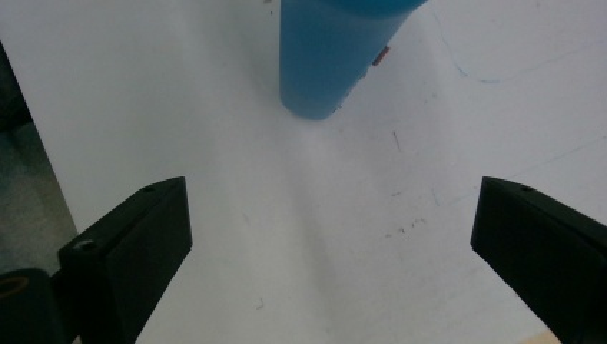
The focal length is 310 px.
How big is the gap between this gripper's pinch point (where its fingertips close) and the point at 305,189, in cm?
11.5

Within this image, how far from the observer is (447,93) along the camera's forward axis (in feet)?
0.77

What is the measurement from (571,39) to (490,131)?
3.84 inches

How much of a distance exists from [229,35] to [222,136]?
0.241 feet

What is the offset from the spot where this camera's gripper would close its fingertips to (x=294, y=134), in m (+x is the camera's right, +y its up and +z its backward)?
(-0.015, 0.034, -0.114)

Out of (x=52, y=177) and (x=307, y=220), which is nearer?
(x=307, y=220)

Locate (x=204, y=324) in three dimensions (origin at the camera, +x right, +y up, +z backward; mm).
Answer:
(-71, -110, -222)

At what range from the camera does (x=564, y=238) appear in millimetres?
67

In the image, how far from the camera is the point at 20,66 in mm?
214

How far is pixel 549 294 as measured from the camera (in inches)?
2.83

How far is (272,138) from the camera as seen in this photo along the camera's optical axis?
0.23 metres

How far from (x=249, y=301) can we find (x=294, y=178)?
0.310ft

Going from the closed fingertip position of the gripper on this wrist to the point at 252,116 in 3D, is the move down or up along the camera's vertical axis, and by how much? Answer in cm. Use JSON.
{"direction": "up", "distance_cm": 4.6}

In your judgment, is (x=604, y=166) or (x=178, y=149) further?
(x=604, y=166)

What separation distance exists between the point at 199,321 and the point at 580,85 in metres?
0.34

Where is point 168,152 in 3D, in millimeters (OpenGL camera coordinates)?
(-96, 13, -221)

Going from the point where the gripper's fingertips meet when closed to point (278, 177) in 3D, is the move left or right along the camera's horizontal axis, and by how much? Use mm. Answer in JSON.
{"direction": "left", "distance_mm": 27}

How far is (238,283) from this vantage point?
8.81 inches

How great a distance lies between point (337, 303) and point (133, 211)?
0.19m

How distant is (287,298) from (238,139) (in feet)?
0.40

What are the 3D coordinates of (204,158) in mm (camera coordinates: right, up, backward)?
(-71, 9, -222)

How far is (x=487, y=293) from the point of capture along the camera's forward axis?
0.771ft

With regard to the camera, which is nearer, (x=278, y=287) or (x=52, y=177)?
(x=278, y=287)

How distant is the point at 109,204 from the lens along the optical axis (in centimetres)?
21.8

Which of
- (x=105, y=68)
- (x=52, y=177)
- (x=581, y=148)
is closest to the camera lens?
(x=105, y=68)

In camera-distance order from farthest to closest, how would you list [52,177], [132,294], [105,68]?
[52,177]
[105,68]
[132,294]

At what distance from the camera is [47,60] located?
215 millimetres
